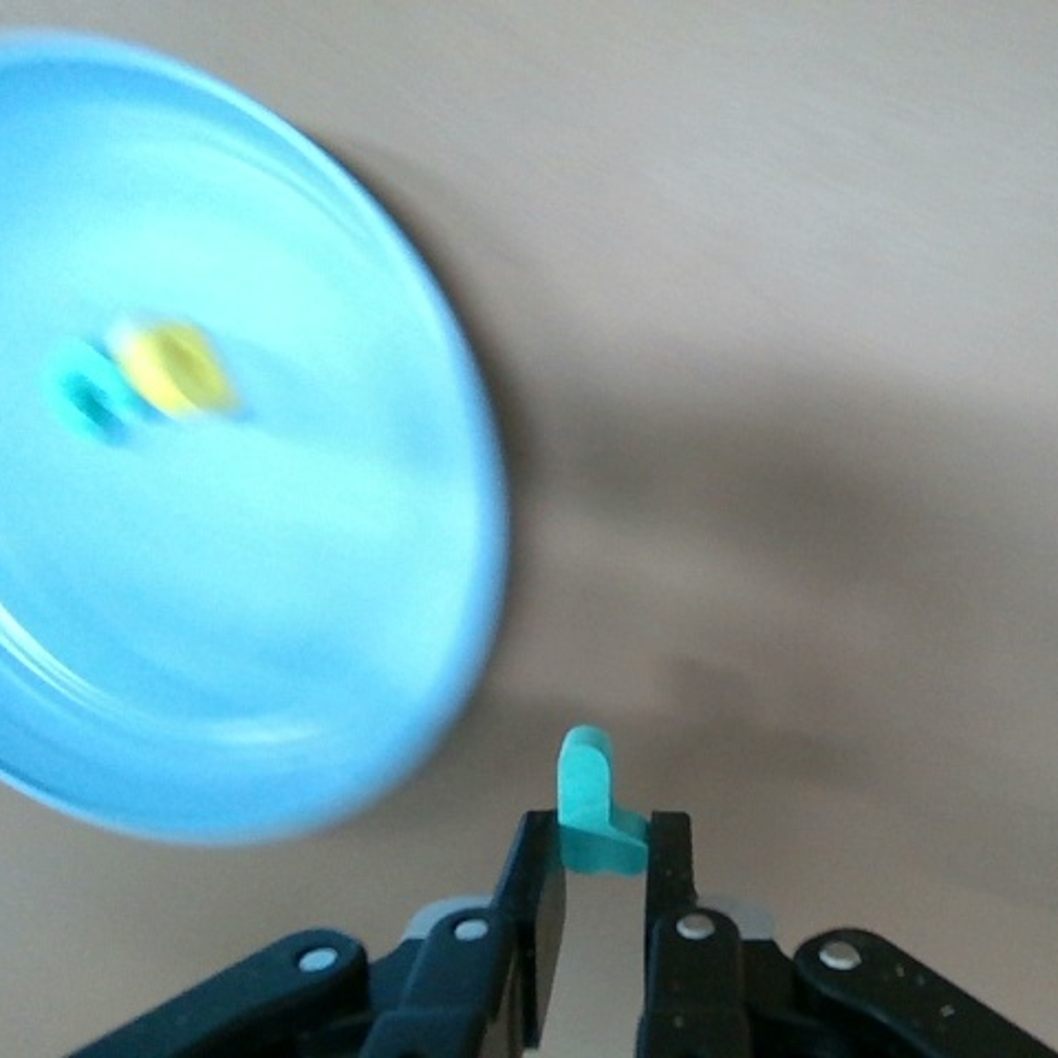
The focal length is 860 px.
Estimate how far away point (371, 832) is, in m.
0.259
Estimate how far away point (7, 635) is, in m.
0.251
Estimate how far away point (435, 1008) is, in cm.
9.5
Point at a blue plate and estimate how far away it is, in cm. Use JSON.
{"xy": [221, 622], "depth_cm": 24.2}
